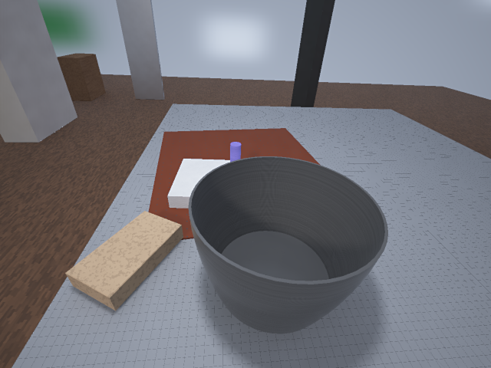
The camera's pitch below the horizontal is 34 deg.
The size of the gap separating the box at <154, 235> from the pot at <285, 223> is 51 mm.
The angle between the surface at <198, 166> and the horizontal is 0 deg.
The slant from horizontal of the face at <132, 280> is 89 deg.
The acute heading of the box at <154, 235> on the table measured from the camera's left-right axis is 66 deg.
